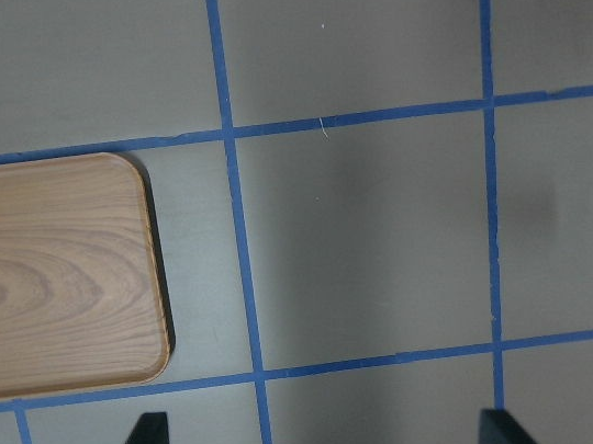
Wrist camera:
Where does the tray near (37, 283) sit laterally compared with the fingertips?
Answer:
left by 24.4 cm
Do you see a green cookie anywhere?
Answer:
no
